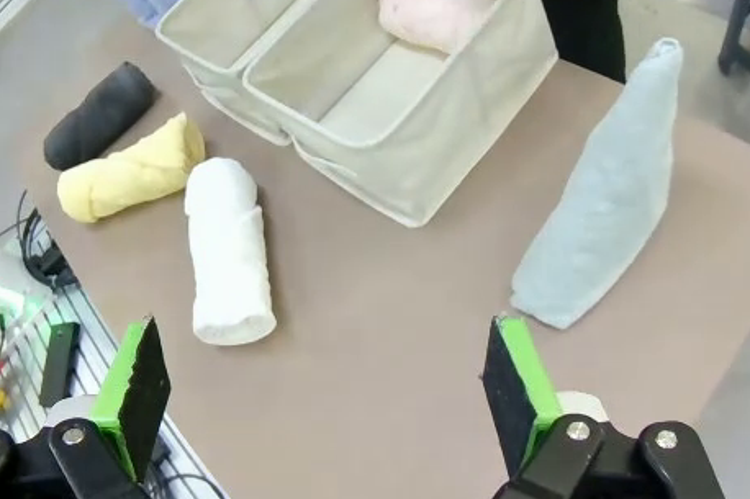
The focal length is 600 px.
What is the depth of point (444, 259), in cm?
58.0
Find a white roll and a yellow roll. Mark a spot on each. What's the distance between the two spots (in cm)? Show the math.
White roll: at (225, 216), depth ~ 63.8 cm
Yellow roll: at (149, 170), depth ~ 75.1 cm
Gap in the image plane ~ 12.6 cm
Depth gap = 75.1 - 63.8 = 11.3 cm
Straight-line distance = sqrt(gap in the image plane**2 + depth gap**2) = sqrt(12.6**2 + 11.3**2) = 16.9 cm
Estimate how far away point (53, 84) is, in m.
3.068
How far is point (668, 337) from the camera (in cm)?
44.1
